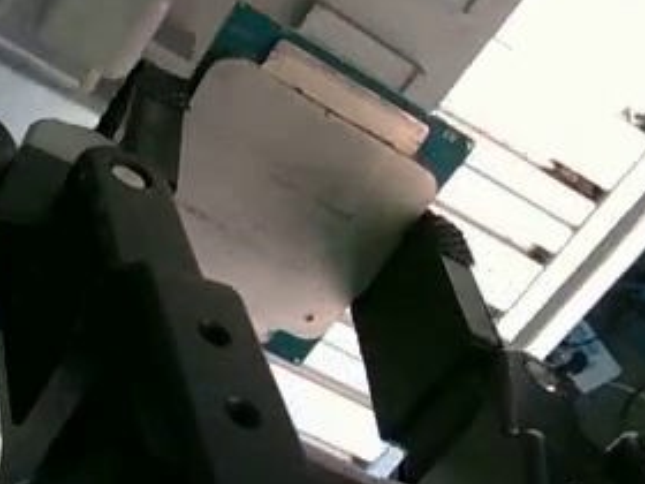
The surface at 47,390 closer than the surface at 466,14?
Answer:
Yes.
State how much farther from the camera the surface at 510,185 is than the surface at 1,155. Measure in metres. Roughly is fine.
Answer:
0.34m.
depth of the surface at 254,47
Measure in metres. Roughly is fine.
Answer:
0.14m.
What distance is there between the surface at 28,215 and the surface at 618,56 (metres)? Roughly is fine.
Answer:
0.36m.
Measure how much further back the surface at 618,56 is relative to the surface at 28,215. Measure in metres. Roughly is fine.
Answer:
0.31m.
